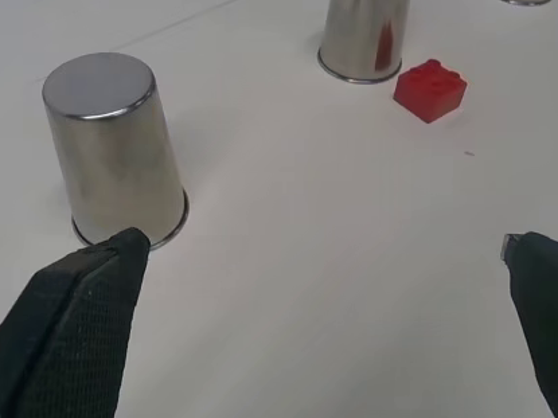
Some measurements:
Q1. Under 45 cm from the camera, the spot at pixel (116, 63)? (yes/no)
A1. Yes.

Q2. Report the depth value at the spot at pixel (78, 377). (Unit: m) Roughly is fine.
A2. 0.07 m.

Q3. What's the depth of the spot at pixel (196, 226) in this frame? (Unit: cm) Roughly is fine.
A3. 26 cm.

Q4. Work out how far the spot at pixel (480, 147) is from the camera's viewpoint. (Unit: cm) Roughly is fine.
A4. 30 cm.

